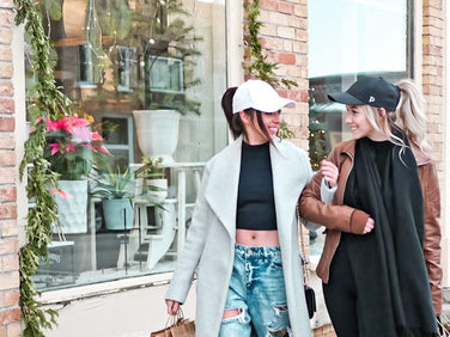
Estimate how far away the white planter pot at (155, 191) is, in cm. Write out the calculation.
Endpoints: (143, 185), (168, 185)
Real span: about 15.0 cm
Span in pixels = 168 - 143 = 25 px
Focal length: about 1060 px
Distance from the camera = focal length * real span / span in pixels = 1060 * 15.0 / 25 = 636.0 cm
